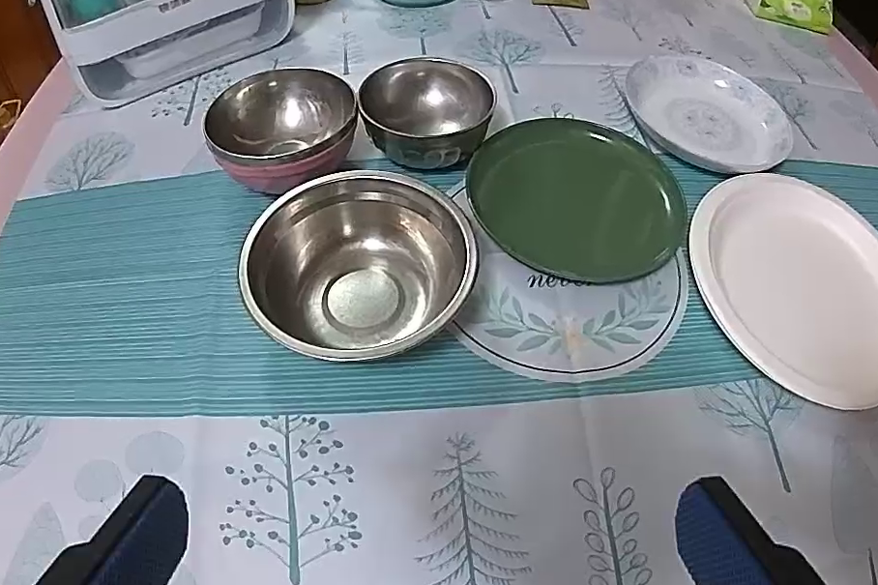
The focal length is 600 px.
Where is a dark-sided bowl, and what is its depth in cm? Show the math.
Position in the image: (426, 115)
Opposite edges: (361, 115), (493, 115)
Span in the image = 493 − 361 = 132 px
Real span ≈ 10.5 cm
Distance = focal length × real span ÷ span in the image = 600 × 10.5 ÷ 132 = 47.7 cm
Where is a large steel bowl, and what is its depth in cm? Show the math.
Position in the image: (359, 265)
Opposite edges: (239, 266), (478, 266)
Span in the image = 478 − 239 = 239 px
Real span ≈ 15.1 cm
Distance = focal length × real span ÷ span in the image = 600 × 15.1 ÷ 239 = 37.9 cm
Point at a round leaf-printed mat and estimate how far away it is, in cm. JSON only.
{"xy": [567, 328], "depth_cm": 39.4}
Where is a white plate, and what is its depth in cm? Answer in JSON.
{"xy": [804, 289], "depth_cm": 40.9}
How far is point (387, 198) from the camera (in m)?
0.410
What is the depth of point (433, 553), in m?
0.314
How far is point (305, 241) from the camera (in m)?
0.406
